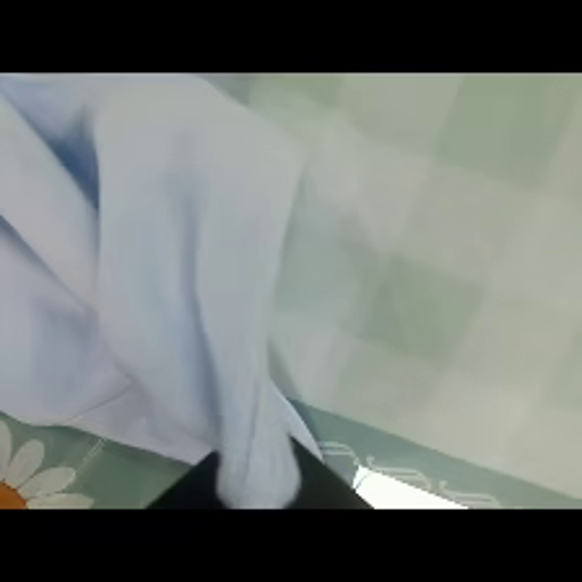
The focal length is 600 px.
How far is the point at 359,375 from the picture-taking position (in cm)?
28.0

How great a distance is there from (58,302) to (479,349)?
18.6 cm

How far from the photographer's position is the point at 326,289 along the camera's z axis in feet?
0.87

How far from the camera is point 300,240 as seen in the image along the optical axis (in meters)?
0.26

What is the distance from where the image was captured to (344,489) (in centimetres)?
14.2

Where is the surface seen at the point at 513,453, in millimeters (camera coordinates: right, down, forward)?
(123, 61, 282)

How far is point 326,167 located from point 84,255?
10.5 cm

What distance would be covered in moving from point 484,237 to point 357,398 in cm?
9.4

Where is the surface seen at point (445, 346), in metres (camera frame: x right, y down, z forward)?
(0.086, 0.010, 0.266)

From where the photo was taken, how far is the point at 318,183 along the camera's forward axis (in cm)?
24.6

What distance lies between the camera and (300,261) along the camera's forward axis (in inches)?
10.31

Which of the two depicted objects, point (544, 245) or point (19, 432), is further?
point (19, 432)

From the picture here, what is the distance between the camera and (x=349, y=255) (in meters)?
0.26

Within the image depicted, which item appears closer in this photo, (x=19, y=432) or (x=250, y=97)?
(x=250, y=97)

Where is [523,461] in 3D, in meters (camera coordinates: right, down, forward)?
(0.128, 0.065, 0.282)

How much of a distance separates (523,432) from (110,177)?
0.705ft

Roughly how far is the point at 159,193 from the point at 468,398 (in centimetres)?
16.6

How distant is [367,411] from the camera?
0.29 m

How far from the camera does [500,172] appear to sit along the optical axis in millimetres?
232

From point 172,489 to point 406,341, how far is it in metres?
0.16
